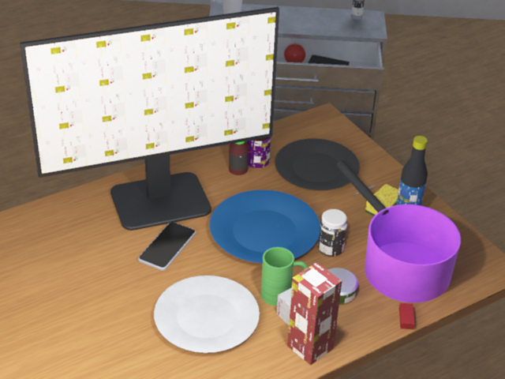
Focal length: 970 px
pixel (x=336, y=238) depth value ... 2.2 meters
the jar at (x=332, y=233) depth ... 2.2 meters
distance from camera to the bottle at (x=238, y=158) ... 2.4 meters
Euclidean pixel (x=360, y=188)–the block at (x=406, y=316) ... 0.3 meters
distance from the jar at (x=332, y=233) to pixel (x=301, y=237) ... 0.1 meters
distance from camera to the block at (x=406, y=316) ... 2.1 meters
the box at (x=313, y=313) distance from viewpoint ... 1.9 meters
pixel (x=203, y=56) distance to camera ... 2.1 meters
